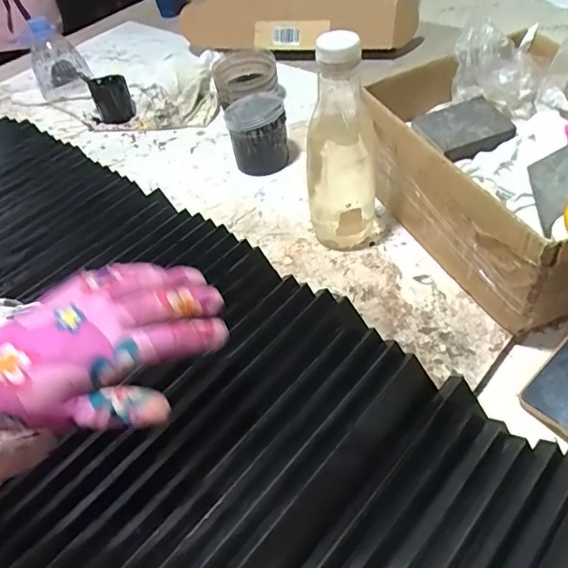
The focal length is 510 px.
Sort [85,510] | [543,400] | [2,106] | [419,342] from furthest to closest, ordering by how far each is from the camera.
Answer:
[2,106] > [419,342] > [543,400] > [85,510]

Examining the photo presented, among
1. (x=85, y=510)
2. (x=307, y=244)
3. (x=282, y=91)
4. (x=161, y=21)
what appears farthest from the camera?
(x=161, y=21)

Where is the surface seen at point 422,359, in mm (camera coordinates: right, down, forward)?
(134, 73, 492)

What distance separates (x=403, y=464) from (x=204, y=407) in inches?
6.51

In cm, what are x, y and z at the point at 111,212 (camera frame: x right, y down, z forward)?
(-21.5, -8.9, 63.1)

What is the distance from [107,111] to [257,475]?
742mm

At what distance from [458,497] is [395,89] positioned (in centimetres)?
47.9

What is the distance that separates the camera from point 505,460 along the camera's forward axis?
1.258ft

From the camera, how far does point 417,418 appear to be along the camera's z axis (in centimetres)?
42.4

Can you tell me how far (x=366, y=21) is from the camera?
953 millimetres

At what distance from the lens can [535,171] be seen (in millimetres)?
539

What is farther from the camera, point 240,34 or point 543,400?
point 240,34

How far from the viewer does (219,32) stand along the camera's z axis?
109.4 centimetres

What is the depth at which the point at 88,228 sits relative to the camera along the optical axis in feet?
2.01

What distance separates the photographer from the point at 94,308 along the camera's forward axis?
336 millimetres

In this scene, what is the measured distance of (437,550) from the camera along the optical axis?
34.6 centimetres

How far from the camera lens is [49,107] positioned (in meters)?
0.99

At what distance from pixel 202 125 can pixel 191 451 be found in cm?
60.9

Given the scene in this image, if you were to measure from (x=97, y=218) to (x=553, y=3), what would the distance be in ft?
3.06

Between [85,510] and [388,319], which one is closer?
[85,510]

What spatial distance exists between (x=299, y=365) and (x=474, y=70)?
0.44 meters

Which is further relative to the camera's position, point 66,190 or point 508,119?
point 66,190

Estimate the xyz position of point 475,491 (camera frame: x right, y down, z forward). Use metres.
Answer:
(0.139, 0.151, 0.371)
